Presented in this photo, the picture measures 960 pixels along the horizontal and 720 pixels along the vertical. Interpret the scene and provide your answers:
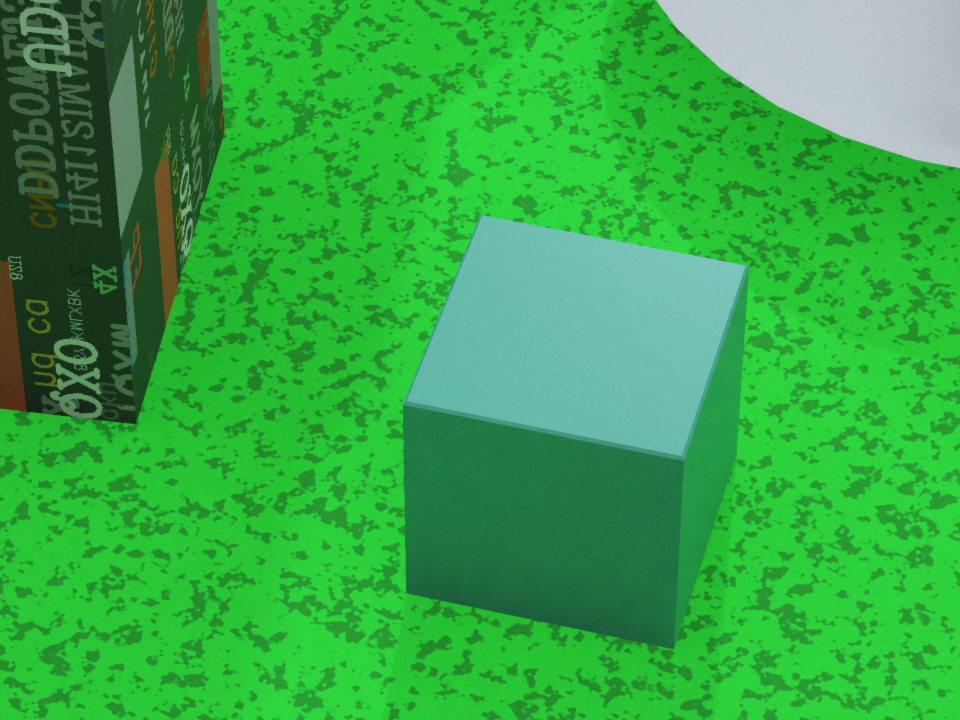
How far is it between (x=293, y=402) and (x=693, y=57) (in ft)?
0.44

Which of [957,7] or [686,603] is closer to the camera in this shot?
[686,603]

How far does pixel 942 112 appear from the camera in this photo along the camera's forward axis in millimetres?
849

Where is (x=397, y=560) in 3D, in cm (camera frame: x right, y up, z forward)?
(-1.6, -3.8, 76.8)

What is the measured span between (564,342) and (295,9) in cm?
17.3

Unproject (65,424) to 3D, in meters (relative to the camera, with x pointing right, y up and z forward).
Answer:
(-0.081, -0.013, 0.793)

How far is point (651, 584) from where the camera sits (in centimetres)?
74.0

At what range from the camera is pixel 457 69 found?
868 millimetres

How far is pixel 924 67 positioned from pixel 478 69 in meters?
0.10

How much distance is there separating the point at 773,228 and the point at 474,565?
12.2 centimetres

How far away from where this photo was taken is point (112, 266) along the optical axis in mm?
762

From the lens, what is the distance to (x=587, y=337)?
2.416ft

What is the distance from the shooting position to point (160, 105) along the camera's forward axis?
78.1 centimetres

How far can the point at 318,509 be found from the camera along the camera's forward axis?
2.549ft

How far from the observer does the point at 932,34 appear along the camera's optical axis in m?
0.87

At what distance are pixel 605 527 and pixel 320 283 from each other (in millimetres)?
114

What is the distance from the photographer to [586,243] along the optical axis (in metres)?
0.75

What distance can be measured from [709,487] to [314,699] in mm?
84

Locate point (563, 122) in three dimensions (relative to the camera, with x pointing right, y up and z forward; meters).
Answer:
(0.018, 0.050, 0.856)

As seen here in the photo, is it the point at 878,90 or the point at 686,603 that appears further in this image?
the point at 878,90
